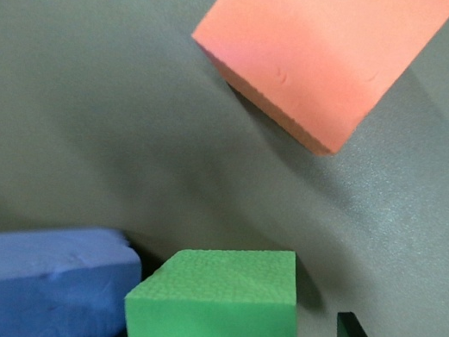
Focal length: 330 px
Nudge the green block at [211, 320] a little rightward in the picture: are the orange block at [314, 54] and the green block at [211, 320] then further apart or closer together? closer together
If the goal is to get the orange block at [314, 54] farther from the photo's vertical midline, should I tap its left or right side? left
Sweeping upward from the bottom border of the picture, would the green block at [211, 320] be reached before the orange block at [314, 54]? yes
